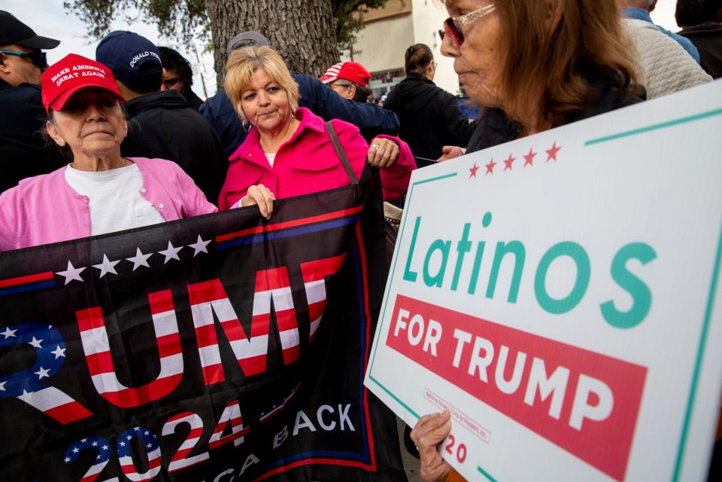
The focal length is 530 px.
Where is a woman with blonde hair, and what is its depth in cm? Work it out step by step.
Position in the image: (295, 140)
Edge pixels: (226, 92), (401, 196)
Apparent size = sqrt((401 - 226)^2 + (196 - 92)^2) = 204 px
True size ≈ 54.9 cm
Distance = focal length * true size / apparent size = 530 * 54.9 / 204 = 142.6 cm
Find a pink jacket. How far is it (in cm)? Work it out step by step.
Position in the image: (310, 163)
Edge pixels: (229, 169), (412, 155)
Apparent size = sqrt((412 - 229)^2 + (169 - 155)^2) = 184 px
True size ≈ 49.1 cm
Distance = focal length * true size / apparent size = 530 * 49.1 / 184 = 141.4 cm
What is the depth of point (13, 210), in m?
1.11
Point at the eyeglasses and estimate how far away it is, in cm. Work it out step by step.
Position in the image: (462, 24)
Edge pixels: (441, 38), (493, 4)
Apparent size = sqrt((493 - 441)^2 + (38 - 4)^2) = 62 px
True size ≈ 10.6 cm
Distance = focal length * true size / apparent size = 530 * 10.6 / 62 = 90.6 cm
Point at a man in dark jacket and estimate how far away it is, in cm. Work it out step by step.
Position in the image: (308, 99)
Edge pixels: (203, 102), (395, 116)
Apparent size = sqrt((395 - 203)^2 + (116 - 102)^2) = 193 px
True size ≈ 66.7 cm
Distance = focal length * true size / apparent size = 530 * 66.7 / 193 = 183.2 cm
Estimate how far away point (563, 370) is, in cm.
68.4
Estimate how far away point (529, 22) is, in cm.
80.9
